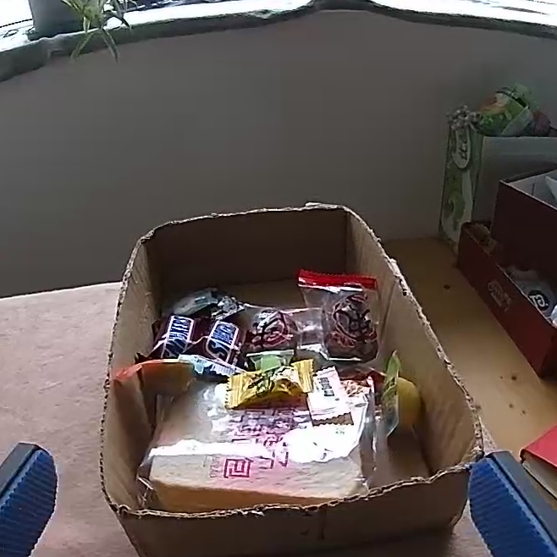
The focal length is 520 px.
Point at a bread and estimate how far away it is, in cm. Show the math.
Pixel: (215, 457)
Edges: (153, 446), (370, 449)
Span in pixels = √((370 − 153)² + (449 − 446)²) = 217 px
Actual span ≈ 10.9 cm
Distance = focal length × actual span / span in pixels = 520 × 10.9 / 217 = 26.1 cm
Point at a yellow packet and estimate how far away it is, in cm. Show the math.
Pixel: (286, 384)
Edges: (227, 396), (313, 379)
Span in pixels = √((313 − 227)² + (396 − 379)²) = 88 px
Actual span ≈ 4.7 cm
Distance = focal length × actual span / span in pixels = 520 × 4.7 / 88 = 27.8 cm
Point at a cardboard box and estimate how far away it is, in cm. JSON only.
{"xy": [257, 246], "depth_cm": 42.0}
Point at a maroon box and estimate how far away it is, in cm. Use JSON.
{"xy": [544, 239], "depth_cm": 68.5}
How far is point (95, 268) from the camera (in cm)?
91.8
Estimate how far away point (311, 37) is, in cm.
74.0
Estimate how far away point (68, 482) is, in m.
0.286
